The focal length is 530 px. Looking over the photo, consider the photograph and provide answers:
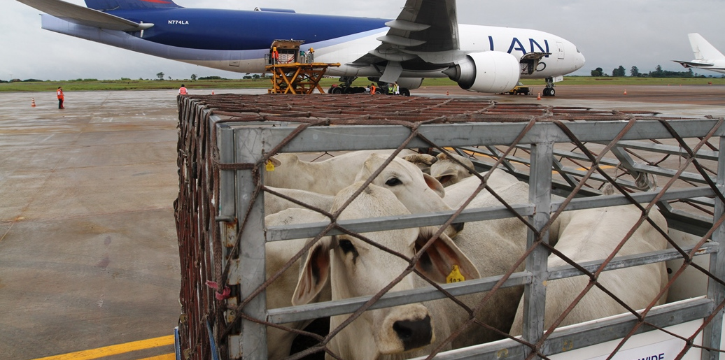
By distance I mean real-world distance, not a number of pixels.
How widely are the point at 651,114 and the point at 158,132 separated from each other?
17.6 metres

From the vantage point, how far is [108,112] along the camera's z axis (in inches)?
1112

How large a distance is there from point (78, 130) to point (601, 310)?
2079 cm

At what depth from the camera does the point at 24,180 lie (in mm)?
10883

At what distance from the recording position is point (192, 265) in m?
2.90

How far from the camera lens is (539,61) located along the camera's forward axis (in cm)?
2966

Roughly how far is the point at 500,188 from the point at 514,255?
0.92 meters

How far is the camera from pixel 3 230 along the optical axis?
7.64m

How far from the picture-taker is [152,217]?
8.19 metres

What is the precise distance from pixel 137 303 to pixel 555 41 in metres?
29.8

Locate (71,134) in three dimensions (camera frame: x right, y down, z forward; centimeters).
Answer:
(-1005, -157, 1834)

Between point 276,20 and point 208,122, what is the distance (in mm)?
24707

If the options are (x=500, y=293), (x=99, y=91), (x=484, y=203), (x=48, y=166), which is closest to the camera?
(x=500, y=293)

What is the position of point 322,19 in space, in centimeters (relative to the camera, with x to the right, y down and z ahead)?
(-202, -806, 2658)

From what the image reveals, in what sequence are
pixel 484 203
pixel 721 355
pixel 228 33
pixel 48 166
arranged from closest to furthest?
pixel 721 355
pixel 484 203
pixel 48 166
pixel 228 33

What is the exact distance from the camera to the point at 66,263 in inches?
249

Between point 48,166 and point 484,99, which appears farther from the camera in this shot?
point 48,166

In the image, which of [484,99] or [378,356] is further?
[484,99]

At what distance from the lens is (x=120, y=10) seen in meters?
25.6

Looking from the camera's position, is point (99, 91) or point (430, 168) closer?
point (430, 168)

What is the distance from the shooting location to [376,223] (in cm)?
170

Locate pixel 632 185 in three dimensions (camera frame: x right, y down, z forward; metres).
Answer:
(1.93, 0.04, 3.80)

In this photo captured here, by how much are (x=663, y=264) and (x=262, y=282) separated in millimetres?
2685
